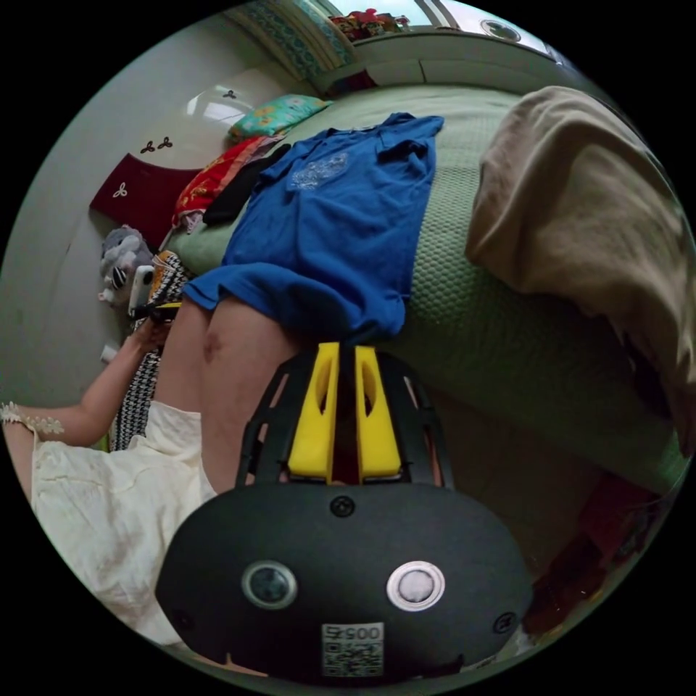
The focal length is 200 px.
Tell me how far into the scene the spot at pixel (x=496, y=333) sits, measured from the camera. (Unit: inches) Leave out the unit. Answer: 6.6
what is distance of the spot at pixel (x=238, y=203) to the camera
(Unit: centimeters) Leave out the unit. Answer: 47.9
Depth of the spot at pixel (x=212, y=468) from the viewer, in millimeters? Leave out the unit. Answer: 197
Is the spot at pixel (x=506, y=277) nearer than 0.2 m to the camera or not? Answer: yep
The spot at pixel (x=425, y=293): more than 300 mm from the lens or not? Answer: nope
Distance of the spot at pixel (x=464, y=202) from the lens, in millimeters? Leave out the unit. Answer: 191
